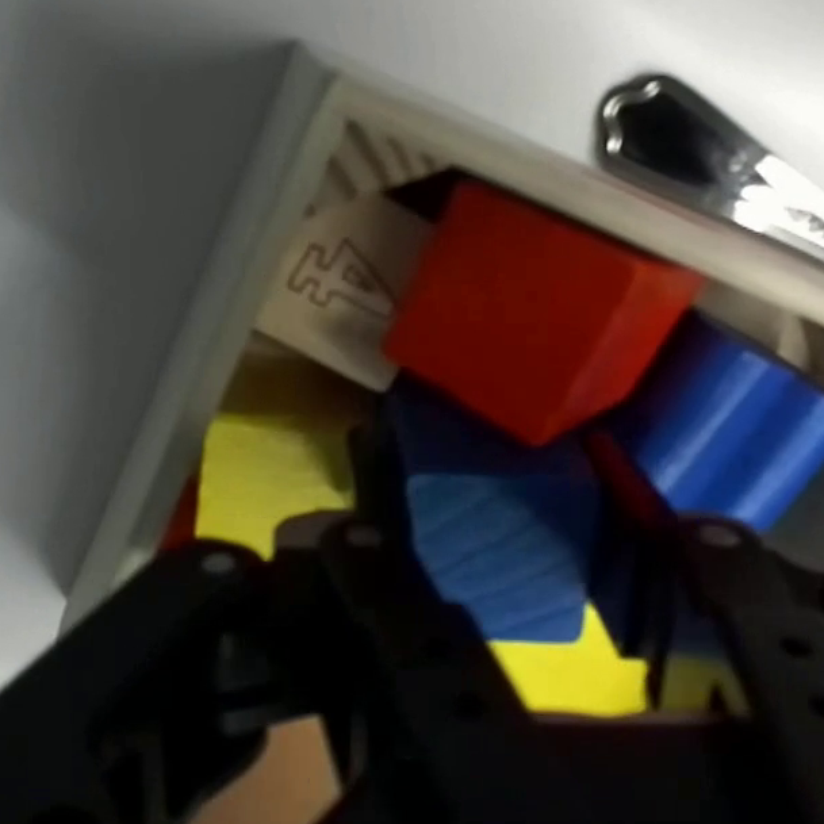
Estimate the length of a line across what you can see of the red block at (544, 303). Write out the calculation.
Physical size ~ 3.1 cm
Edge pixels: (489, 424), (581, 225)
Size in pixels = sqrt((581 - 489)**2 + (424 - 225)**2) = 219 px
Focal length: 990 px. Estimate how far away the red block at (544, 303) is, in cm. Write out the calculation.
Distance = focal length * physical size / size in pixels = 990 * 3.1 / 219 = 14.0 cm
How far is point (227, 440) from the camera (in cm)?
17.4
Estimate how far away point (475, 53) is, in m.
0.185
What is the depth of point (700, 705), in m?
0.105
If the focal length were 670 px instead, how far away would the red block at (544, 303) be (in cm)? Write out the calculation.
Distance = focal length * physical size / size in pixels = 670 * 3.1 / 219 = 9.5 cm
